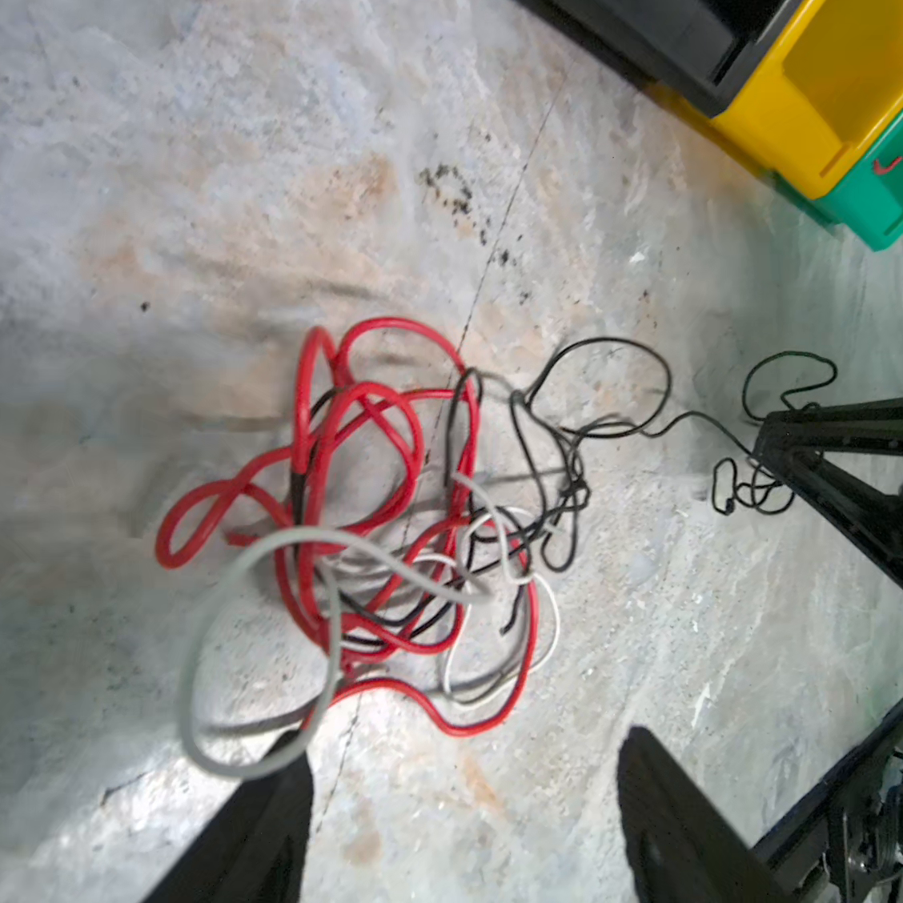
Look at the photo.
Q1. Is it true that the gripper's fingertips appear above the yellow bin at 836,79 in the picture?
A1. No.

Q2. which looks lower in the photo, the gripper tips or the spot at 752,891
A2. The spot at 752,891 is lower in the photo.

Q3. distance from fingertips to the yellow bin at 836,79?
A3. Close to 387mm.

